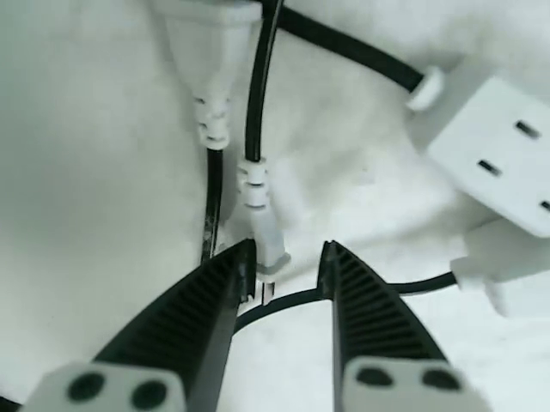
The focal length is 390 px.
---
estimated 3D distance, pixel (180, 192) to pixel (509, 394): 179 mm.
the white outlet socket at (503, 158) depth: 102 mm.
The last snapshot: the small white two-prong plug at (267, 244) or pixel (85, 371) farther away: The small white two-prong plug at (267, 244).
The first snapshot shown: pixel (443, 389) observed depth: 71 mm.
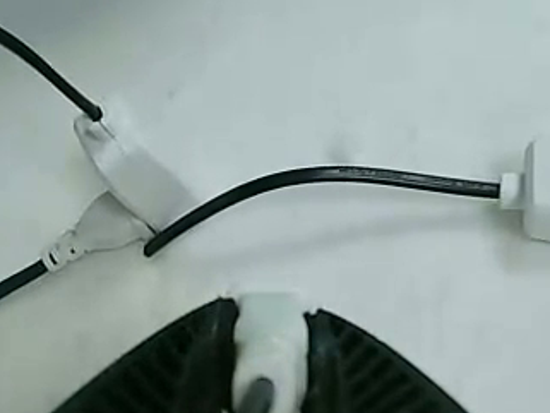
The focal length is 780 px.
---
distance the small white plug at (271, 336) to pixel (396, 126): 160 mm.
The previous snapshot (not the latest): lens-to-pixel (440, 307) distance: 157 mm.
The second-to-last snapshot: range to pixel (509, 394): 183 mm.
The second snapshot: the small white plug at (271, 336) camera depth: 127 mm.
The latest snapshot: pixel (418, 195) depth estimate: 256 mm.
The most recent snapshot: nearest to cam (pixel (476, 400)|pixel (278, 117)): Pixel (476, 400).
